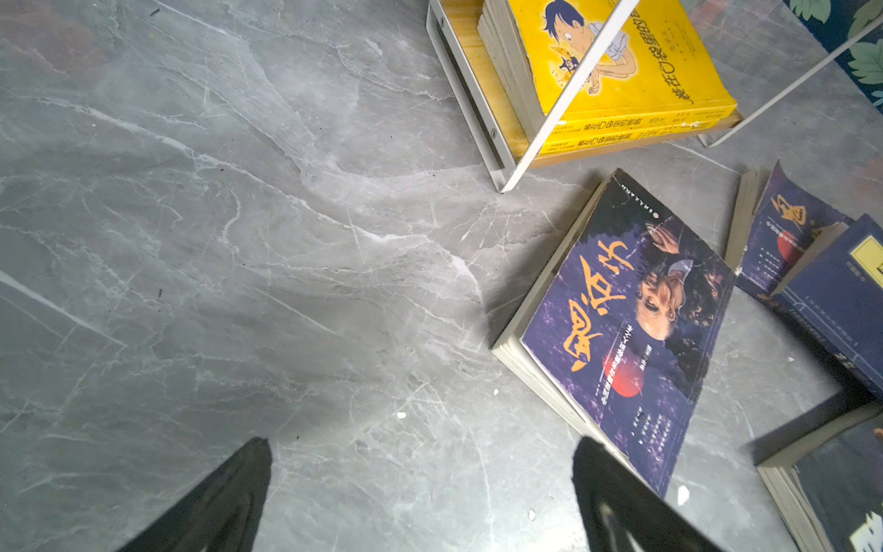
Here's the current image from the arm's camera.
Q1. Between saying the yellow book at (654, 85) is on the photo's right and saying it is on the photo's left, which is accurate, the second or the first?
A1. the first

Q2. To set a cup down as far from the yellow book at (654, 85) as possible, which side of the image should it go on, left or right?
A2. left

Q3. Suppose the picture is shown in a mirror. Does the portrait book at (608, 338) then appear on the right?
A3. no

